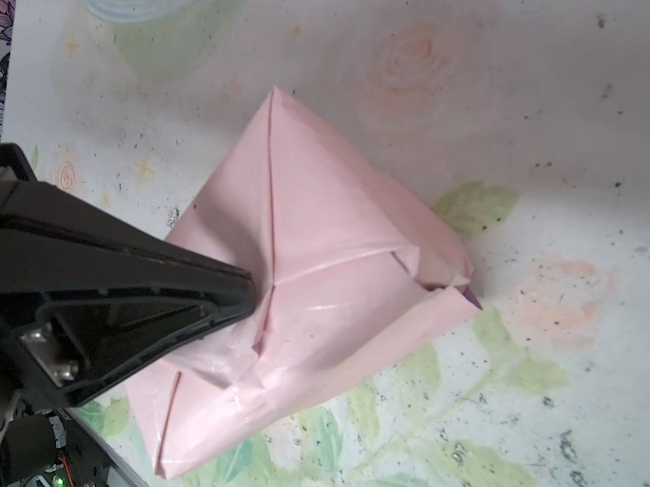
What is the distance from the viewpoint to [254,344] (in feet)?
0.433

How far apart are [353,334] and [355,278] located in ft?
0.058

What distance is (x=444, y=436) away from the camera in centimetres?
23.0

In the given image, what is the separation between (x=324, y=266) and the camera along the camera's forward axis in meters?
0.123

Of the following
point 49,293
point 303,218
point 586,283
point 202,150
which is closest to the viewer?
point 49,293

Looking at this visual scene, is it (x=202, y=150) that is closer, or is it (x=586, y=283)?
(x=586, y=283)

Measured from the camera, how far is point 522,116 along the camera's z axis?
0.752ft

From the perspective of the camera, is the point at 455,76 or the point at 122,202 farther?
the point at 122,202

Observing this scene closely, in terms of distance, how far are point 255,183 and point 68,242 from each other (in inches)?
2.49

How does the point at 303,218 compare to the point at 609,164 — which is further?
the point at 609,164

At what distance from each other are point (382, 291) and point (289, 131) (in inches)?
2.37

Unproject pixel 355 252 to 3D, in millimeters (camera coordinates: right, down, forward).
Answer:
(8, 3, 119)

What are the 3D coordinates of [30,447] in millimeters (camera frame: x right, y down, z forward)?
(-314, 202, 352)

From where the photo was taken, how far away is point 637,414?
197mm

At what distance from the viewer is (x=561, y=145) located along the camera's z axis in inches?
8.68

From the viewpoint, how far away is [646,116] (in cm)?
20.8

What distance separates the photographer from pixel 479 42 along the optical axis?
0.792ft

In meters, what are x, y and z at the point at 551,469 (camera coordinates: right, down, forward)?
(0.115, 0.110, 0.208)

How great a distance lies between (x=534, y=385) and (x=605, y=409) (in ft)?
0.095

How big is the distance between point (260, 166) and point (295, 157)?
0.045ft

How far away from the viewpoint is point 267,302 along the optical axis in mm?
132

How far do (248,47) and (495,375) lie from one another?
0.273 m

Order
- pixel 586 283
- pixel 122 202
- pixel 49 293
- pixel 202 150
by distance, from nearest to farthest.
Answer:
pixel 49 293, pixel 586 283, pixel 202 150, pixel 122 202
